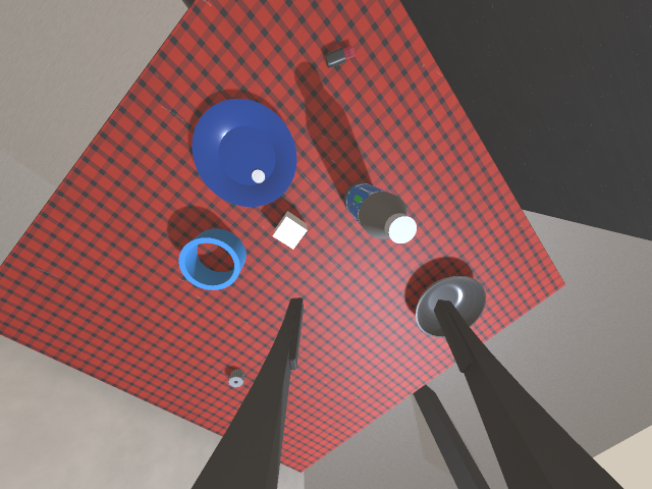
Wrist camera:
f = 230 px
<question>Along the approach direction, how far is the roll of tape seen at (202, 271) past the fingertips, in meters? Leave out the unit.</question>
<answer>0.226</answer>
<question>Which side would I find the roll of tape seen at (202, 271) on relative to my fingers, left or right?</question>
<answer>left</answer>
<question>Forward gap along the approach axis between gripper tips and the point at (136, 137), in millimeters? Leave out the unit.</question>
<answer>293</answer>
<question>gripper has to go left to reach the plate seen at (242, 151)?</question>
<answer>Yes</answer>
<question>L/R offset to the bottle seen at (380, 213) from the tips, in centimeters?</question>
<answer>3.9 right</answer>
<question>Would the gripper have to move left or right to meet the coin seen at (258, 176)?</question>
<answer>left</answer>
